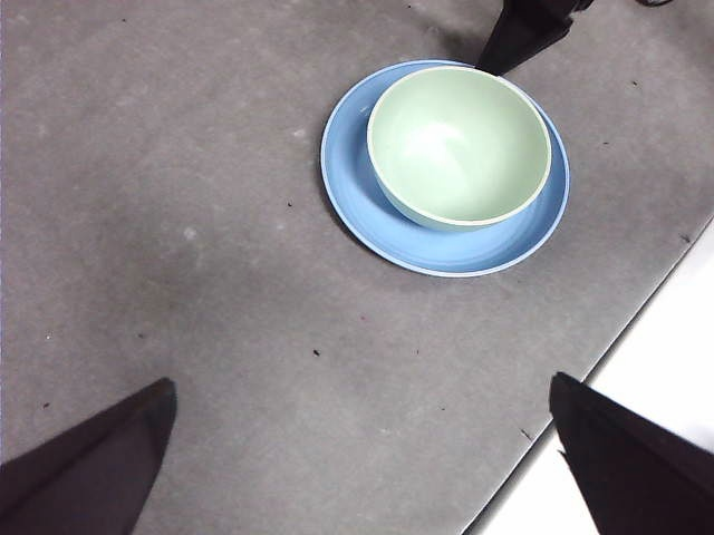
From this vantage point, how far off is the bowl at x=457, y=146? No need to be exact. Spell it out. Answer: Seventeen inches.
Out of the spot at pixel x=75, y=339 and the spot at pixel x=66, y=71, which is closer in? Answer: The spot at pixel x=75, y=339.
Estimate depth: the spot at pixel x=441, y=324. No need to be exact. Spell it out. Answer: Fifteen inches.
